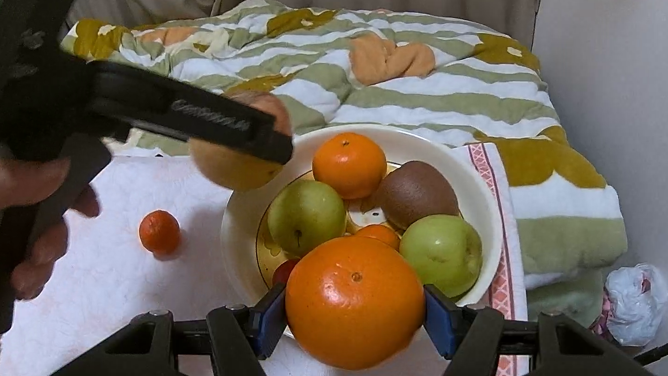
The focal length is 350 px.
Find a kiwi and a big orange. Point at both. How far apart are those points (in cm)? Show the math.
Kiwi: pixel (416, 200), depth ~ 24.8 cm
Big orange: pixel (354, 301), depth ~ 11.2 cm
Offset in the image plane ~ 5.8 cm
Depth offset = 24.8 - 11.2 = 13.6 cm
Total distance = sqrt(offset in the image plane**2 + depth offset**2) = sqrt(5.8**2 + 13.6**2) = 14.8 cm
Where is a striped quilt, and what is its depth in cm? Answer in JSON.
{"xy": [395, 78], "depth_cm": 79.9}
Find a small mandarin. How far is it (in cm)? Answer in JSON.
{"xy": [159, 231], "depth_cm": 25.4}
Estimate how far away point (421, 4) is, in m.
1.200
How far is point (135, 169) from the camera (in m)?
0.344
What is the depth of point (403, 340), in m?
0.115
